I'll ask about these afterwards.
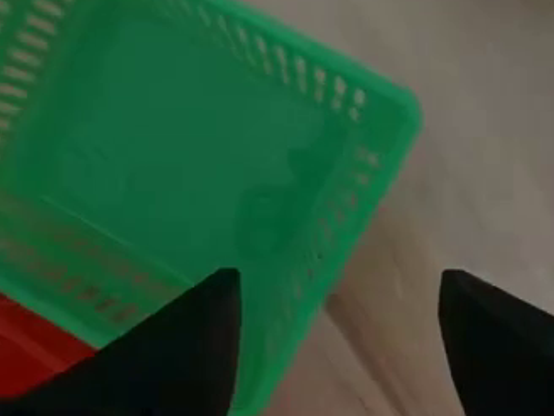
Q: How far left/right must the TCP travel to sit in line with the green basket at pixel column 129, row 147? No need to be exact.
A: 0.08 m to the left
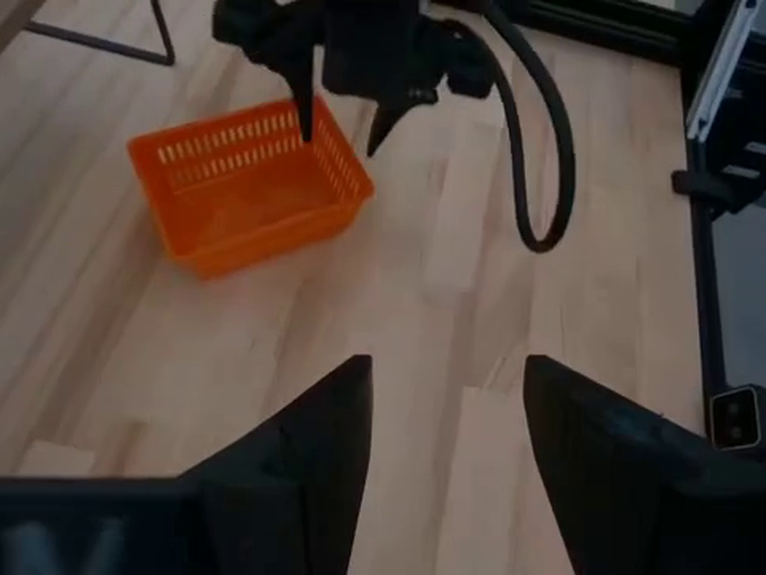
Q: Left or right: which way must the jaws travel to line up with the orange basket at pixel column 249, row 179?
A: Left
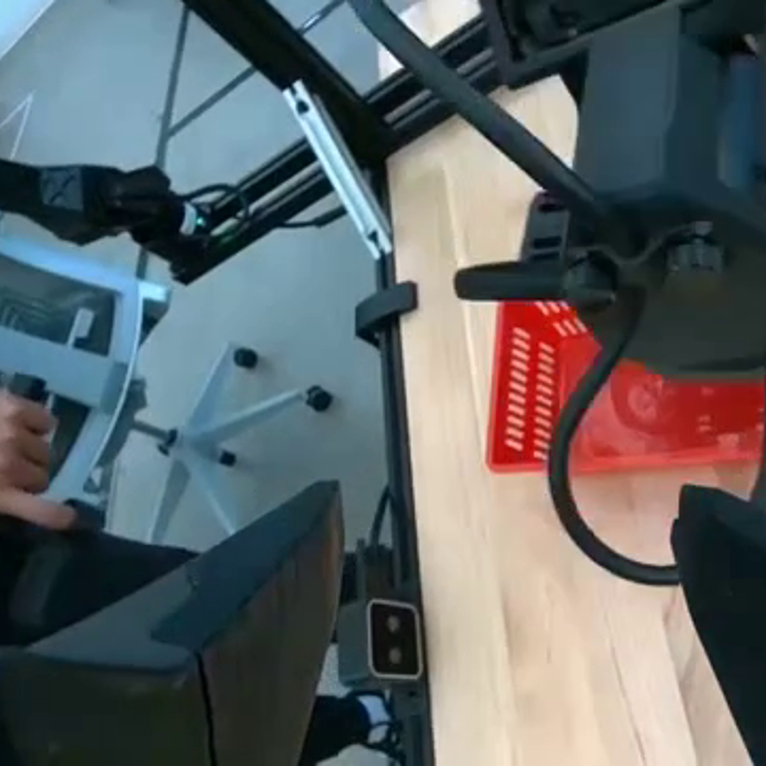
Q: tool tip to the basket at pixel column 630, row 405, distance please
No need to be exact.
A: 0.31 m
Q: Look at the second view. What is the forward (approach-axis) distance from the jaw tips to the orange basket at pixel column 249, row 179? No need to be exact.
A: 0.35 m
